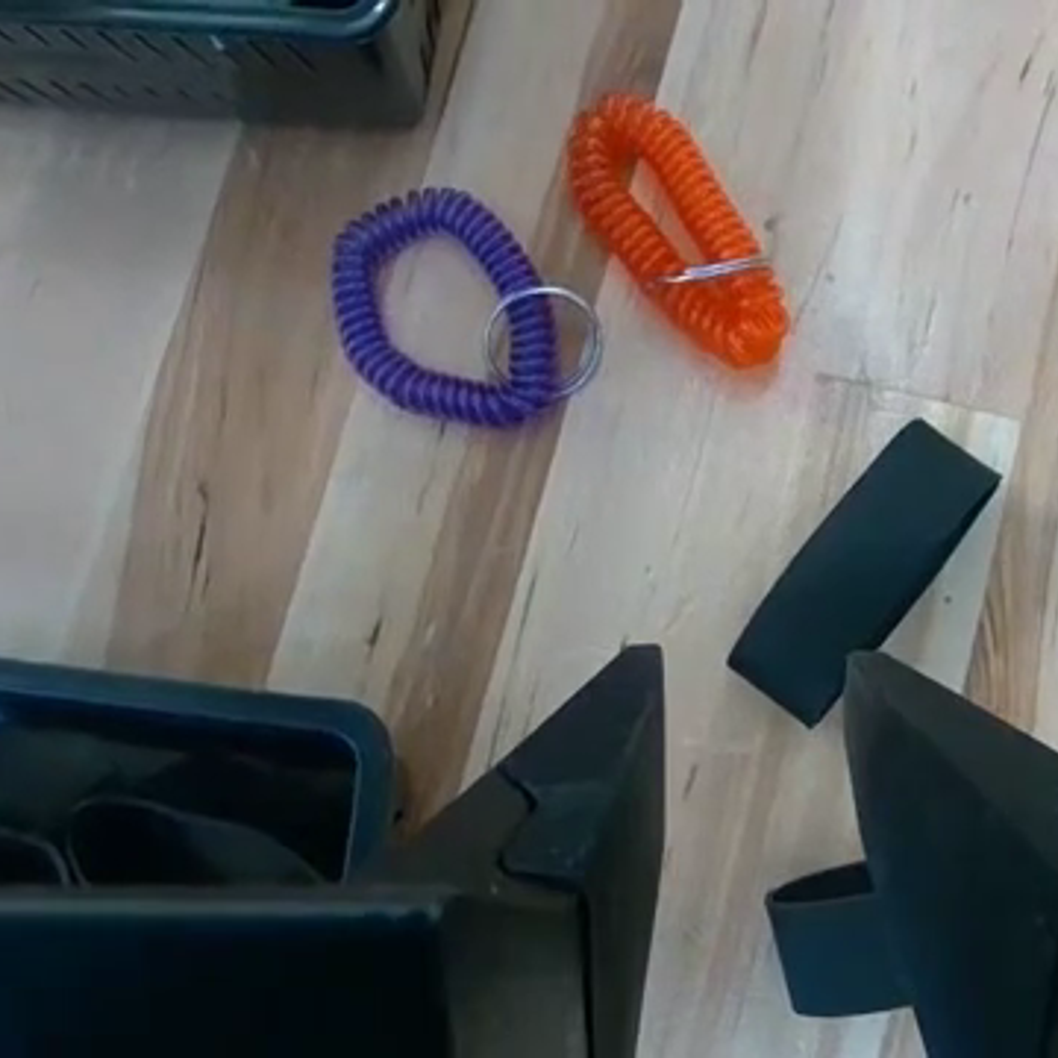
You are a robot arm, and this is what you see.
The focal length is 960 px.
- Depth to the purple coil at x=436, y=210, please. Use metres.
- 0.195 metres
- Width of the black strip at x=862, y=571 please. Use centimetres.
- 2.1 centimetres
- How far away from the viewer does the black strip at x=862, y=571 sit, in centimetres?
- 17.3 centimetres
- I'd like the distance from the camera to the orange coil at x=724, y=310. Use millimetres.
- 180 millimetres
